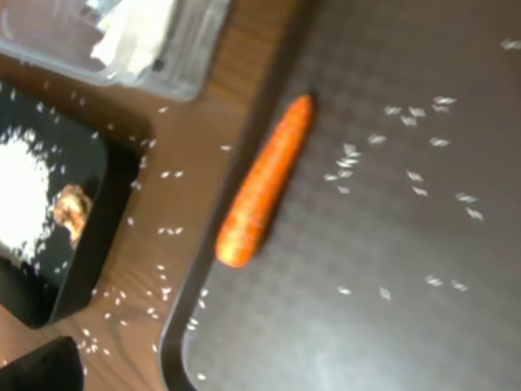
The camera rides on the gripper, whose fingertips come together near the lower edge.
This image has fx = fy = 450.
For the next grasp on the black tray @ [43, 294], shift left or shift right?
left

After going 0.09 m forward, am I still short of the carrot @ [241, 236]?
yes

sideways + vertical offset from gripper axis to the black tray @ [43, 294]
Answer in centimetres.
left by 26.0 cm, down by 18.6 cm

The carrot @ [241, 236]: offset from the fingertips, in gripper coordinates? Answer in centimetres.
left by 4.8 cm, down by 8.2 cm, forward by 21.5 cm

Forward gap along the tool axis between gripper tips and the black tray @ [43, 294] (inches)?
11.3 in

